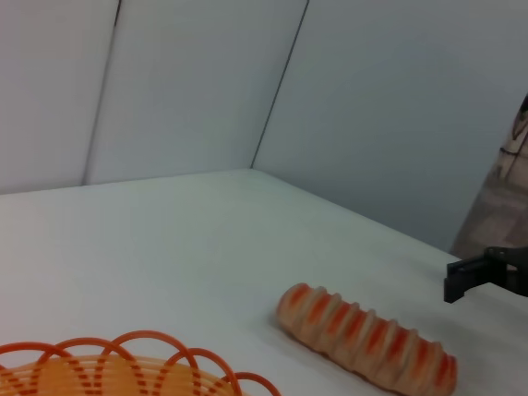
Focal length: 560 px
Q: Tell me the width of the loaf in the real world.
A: 1.7 in
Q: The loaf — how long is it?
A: 5.2 in
